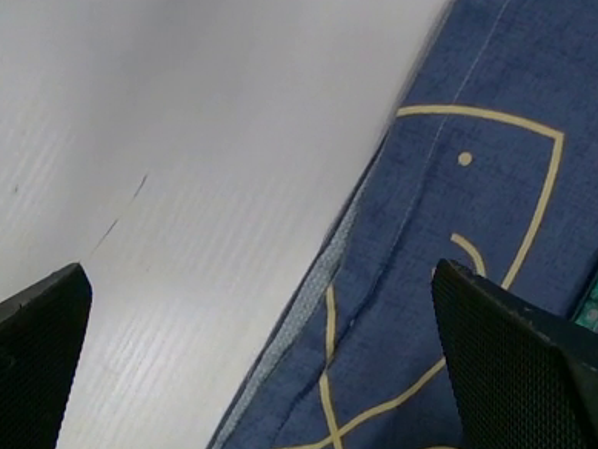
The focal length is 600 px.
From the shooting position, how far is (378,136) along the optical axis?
0.926 feet

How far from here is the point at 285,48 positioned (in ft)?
0.879

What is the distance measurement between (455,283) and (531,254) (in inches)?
7.21

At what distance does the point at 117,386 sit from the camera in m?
0.288

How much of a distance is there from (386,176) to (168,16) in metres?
0.122

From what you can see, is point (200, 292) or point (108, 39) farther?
point (200, 292)

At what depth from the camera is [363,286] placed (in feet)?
0.950

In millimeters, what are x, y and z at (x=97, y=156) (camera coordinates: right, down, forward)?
(-91, -31, 265)

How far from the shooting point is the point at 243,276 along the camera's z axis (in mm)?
286

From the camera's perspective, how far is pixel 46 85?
256 mm

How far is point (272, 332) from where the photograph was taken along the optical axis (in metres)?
0.293

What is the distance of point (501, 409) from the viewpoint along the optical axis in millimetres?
110

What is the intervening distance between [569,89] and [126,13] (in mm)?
208

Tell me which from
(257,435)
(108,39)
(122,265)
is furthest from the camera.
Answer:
(257,435)

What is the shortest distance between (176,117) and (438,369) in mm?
176

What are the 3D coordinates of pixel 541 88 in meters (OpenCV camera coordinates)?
(0.114, -0.064, 0.285)

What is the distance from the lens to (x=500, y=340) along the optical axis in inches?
4.33

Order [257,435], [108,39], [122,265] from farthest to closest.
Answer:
[257,435] → [122,265] → [108,39]

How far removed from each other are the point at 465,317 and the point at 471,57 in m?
0.181

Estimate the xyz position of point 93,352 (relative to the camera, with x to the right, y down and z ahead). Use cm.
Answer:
(-9.8, 6.1, 28.2)

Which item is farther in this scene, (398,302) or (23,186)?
(398,302)

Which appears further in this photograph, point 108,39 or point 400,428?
point 400,428
